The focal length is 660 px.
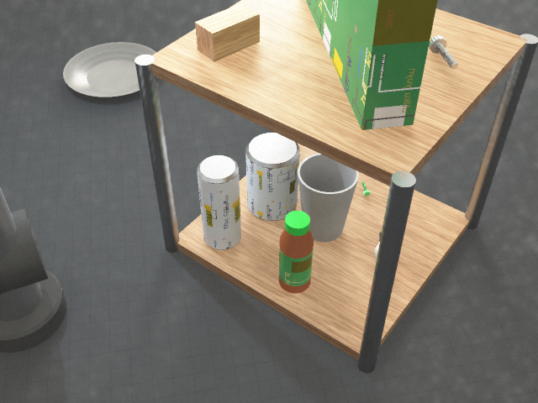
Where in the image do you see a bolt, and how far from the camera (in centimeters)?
(440, 48), 71.3 centimeters

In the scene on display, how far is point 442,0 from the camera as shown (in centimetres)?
145.5

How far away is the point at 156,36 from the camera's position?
134.3 centimetres

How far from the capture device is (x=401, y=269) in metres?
0.888

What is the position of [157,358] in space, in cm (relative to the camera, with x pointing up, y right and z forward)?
(-19.3, -13.7, 80.6)

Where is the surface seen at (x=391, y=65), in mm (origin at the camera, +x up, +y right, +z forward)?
(121, 109, 584)

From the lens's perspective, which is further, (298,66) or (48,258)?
(48,258)

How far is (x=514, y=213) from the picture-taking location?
98.5 cm

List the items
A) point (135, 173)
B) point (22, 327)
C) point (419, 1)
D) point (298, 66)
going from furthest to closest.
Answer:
point (135, 173) → point (22, 327) → point (298, 66) → point (419, 1)

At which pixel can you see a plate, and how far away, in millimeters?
[105, 69], 1250 millimeters

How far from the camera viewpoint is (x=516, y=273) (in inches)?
35.55

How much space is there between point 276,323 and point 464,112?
360 millimetres

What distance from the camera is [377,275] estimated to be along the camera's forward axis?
0.667 m

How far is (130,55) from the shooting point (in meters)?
1.275

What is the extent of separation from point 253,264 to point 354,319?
15.7cm

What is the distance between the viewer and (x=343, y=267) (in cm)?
88.9

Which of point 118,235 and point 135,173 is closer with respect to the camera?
point 118,235

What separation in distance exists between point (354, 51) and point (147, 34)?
2.691 ft

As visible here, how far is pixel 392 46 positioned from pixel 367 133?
9.2 centimetres
